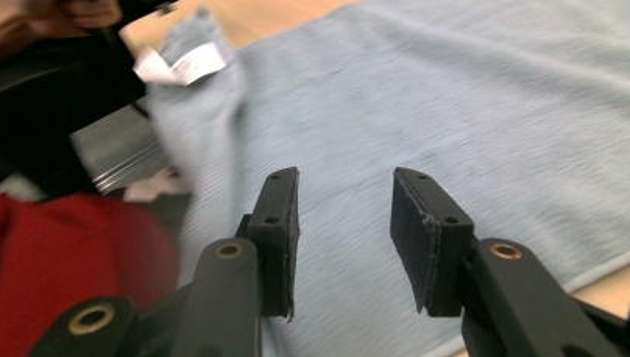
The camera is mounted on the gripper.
Input: What distance is the spot at pixel (462, 17) from the camera at?
Output: 32.0 cm
Input: Work out how far the spot at pixel (507, 131) is from the spot at pixel (361, 98).
Output: 11.3 cm
Input: Tell me the distance from the viewpoint to the spot at pixel (364, 187).
Output: 22.4 cm
